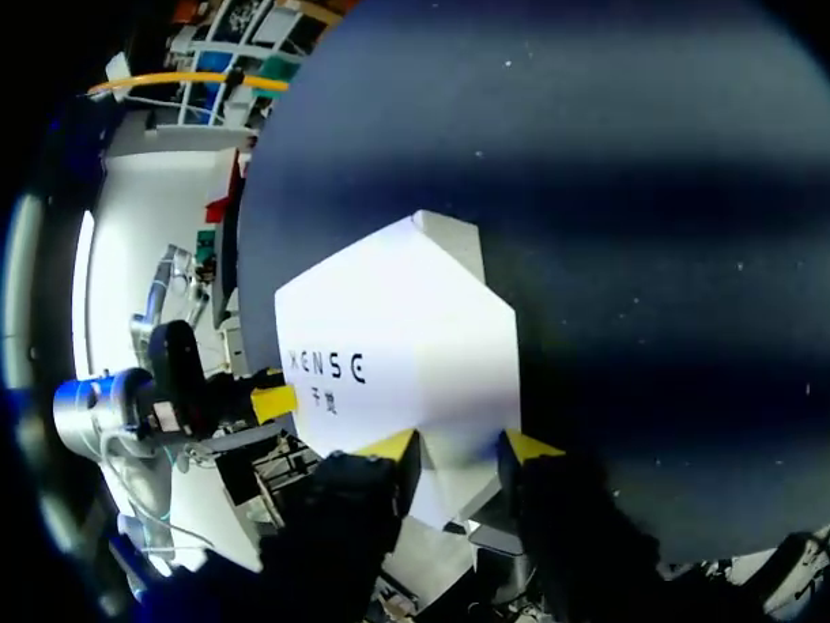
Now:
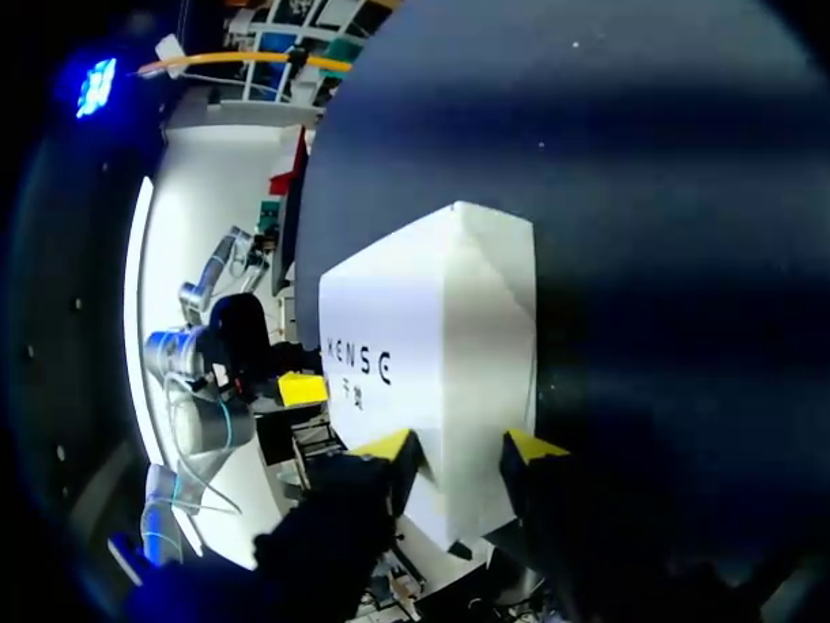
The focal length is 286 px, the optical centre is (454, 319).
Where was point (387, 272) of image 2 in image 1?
[349, 283]
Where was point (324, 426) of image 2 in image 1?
[283, 457]
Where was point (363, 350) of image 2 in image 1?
[332, 356]
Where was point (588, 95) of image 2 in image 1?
[523, 110]
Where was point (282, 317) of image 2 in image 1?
[226, 350]
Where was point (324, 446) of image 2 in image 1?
[287, 478]
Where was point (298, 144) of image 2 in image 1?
[233, 169]
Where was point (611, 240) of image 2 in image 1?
[549, 235]
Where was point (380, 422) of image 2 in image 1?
[357, 424]
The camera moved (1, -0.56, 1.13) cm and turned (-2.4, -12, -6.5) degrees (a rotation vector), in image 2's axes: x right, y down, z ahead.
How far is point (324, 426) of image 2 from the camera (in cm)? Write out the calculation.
In image 1: (283, 457)
Lens distortion: too large to triangulate
Depth ≈ 215.7 cm
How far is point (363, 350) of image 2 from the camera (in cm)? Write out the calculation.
In image 1: (332, 356)
Lens distortion: too large to triangulate
Depth ≈ 14.2 cm
